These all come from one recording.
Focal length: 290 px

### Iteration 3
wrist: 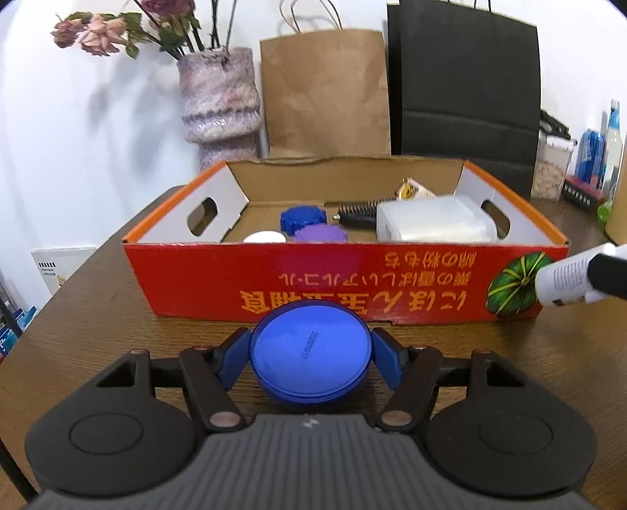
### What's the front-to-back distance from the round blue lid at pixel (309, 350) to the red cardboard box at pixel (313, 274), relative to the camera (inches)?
1.4 inches

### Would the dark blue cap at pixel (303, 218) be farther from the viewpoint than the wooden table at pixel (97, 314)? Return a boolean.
true

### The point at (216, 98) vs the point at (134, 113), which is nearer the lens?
the point at (216, 98)


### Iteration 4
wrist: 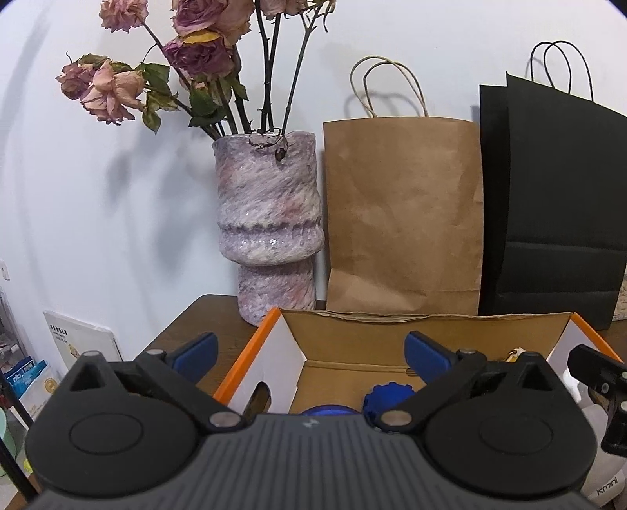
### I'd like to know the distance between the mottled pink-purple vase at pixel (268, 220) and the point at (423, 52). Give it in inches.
12.9 inches


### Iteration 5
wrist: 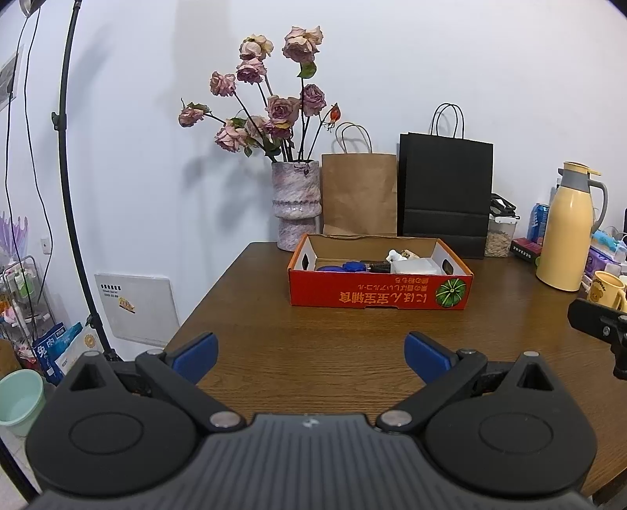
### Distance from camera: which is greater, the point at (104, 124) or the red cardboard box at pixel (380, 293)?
the point at (104, 124)

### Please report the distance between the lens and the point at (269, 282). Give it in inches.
24.1 inches

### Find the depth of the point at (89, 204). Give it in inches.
36.5 inches

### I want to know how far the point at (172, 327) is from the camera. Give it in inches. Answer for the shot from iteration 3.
8.2 inches

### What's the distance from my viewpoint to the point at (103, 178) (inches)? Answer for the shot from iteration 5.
34.8 inches

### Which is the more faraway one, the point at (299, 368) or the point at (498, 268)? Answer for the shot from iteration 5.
the point at (498, 268)

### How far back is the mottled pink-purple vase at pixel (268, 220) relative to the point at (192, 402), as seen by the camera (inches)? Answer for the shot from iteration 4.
9.5 inches

